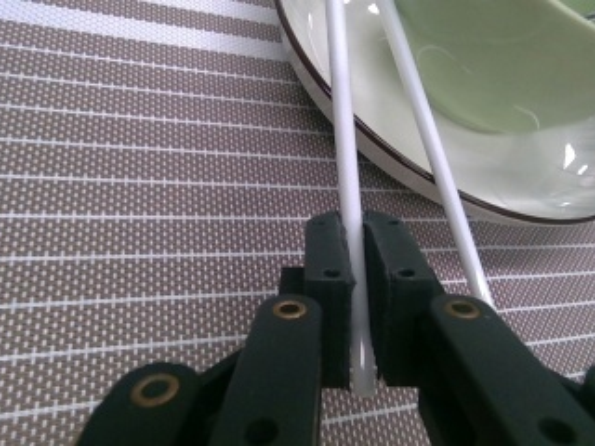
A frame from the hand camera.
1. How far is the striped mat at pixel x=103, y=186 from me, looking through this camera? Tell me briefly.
The depth is 12.4 centimeters.
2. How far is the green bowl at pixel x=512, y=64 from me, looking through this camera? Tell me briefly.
The depth is 12.7 centimeters.
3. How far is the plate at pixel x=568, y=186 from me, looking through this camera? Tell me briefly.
The depth is 16.9 centimeters.
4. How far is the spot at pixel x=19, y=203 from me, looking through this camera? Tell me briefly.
The depth is 11.5 centimeters.
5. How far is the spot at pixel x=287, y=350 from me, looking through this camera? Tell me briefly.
The depth is 6.0 centimeters.
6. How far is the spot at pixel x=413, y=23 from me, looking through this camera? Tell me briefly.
The depth is 14.3 centimeters.
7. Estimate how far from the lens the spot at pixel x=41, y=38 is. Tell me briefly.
14.2 centimeters, roughly.
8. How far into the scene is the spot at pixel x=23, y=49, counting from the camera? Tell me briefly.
13.8 centimeters from the camera.
